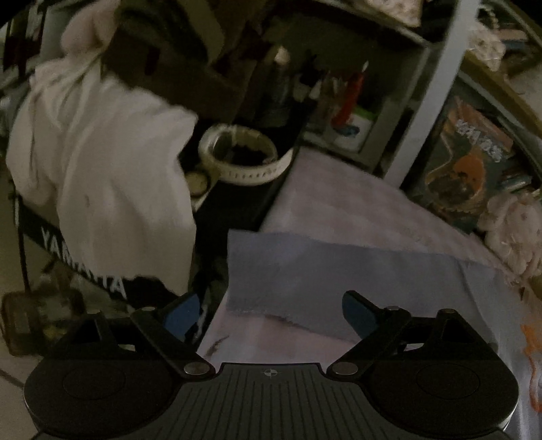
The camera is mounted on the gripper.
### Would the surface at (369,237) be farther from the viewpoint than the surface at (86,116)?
Yes

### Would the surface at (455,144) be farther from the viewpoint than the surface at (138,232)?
Yes

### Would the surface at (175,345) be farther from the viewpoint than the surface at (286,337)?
No

